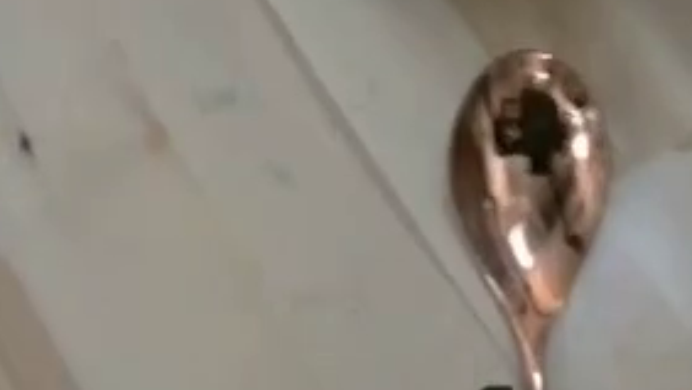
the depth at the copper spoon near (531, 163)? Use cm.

19.9

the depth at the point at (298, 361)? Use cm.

20.5

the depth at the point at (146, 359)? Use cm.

21.1

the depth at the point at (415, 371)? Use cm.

20.0

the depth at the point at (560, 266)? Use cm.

19.6

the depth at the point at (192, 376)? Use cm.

20.8

